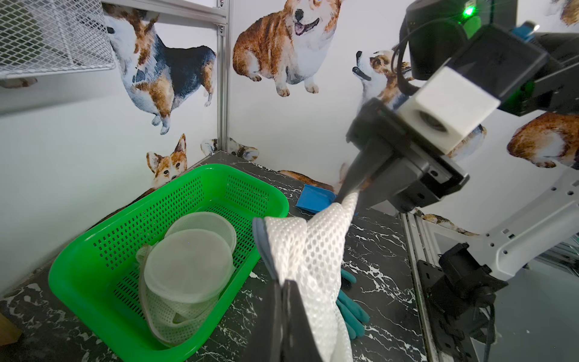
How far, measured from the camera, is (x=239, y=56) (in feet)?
2.224

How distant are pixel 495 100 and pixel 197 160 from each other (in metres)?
0.770

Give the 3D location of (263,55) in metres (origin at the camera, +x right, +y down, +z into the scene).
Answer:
(-0.063, -0.367, 0.654)

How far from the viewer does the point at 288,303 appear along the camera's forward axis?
0.246 ft

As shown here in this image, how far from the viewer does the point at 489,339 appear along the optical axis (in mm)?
418

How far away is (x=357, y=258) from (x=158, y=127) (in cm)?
62.3

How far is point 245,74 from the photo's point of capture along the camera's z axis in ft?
2.302

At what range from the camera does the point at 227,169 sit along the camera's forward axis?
56.1cm

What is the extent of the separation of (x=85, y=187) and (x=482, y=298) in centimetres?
82.1

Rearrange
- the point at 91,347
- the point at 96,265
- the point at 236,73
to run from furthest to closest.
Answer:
the point at 236,73 → the point at 96,265 → the point at 91,347

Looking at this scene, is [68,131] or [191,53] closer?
[68,131]

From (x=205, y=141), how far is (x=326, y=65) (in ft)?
1.591

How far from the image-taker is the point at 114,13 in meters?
0.381

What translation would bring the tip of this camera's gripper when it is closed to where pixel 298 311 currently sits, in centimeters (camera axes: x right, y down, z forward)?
(0.5, -0.6, -2.4)

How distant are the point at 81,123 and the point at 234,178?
322 mm

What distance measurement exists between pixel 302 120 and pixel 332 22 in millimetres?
272

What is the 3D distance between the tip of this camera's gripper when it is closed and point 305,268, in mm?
17

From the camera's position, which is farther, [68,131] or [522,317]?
[522,317]

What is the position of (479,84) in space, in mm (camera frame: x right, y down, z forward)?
(111, -49, 114)

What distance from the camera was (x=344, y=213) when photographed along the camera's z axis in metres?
0.139

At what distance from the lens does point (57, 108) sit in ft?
1.139

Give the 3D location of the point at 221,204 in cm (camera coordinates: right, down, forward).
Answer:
(-17.7, 7.3, 57.9)

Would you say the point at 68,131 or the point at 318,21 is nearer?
the point at 68,131

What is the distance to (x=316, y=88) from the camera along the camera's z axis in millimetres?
647

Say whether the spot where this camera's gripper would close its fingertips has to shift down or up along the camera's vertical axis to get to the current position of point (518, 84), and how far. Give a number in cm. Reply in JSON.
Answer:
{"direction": "up", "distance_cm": 9.7}

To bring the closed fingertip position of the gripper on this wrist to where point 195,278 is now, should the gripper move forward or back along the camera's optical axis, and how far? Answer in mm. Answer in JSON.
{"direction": "forward", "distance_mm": 268}

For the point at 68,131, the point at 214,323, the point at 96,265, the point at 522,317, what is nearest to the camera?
the point at 214,323
